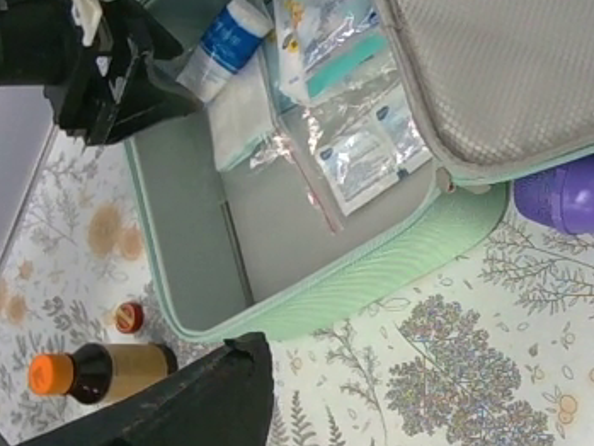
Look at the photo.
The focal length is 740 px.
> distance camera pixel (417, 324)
46.9 centimeters.
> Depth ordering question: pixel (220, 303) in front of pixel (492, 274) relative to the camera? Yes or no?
No.
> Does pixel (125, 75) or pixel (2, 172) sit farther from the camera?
Pixel (2, 172).
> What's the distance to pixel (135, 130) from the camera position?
53.2 centimeters.
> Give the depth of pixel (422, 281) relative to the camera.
47.0 centimeters.
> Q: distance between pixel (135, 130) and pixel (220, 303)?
12.9 centimeters.
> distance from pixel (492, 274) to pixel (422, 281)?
5.0 centimeters.
